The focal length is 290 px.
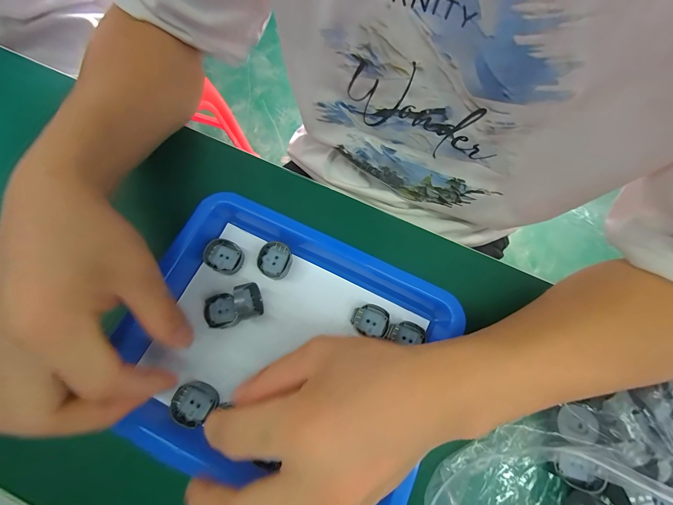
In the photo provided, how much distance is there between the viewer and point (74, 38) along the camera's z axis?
0.437m

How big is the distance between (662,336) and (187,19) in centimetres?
40.0

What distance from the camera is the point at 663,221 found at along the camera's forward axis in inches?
8.31

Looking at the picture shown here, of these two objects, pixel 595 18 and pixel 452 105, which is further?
pixel 452 105

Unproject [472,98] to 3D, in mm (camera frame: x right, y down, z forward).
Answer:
(102, -116, 220)

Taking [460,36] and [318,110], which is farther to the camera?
[318,110]

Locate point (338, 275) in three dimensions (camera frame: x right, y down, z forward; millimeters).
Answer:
(2, 19, 247)

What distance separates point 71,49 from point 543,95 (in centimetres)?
61.8

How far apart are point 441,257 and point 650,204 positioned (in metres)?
0.161

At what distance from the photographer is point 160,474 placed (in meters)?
0.396

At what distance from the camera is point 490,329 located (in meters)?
0.188

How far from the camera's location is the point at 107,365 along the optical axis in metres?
0.141

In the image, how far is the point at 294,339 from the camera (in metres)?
0.224

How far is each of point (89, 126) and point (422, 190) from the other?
0.283 m

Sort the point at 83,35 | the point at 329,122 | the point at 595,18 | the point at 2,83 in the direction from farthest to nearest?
the point at 83,35 → the point at 2,83 → the point at 329,122 → the point at 595,18

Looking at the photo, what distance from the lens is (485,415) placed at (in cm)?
15.3

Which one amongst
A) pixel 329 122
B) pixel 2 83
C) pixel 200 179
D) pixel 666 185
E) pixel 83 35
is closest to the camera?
pixel 666 185

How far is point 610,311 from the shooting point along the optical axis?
17.7 cm

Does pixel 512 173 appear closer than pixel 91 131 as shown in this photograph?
No

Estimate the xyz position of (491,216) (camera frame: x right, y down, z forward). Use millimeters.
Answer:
(156, -36, 295)

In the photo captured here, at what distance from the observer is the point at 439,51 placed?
8.07 inches

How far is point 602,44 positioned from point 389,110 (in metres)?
0.145
